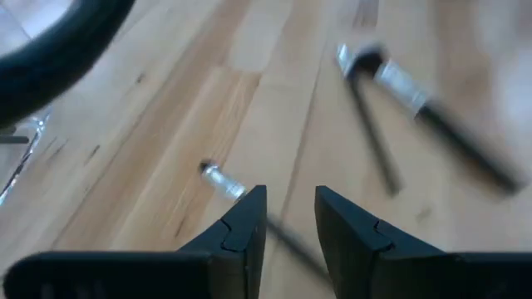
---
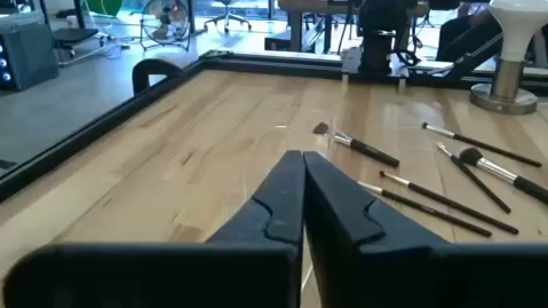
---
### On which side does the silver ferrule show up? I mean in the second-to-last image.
right

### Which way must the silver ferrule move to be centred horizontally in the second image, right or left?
left

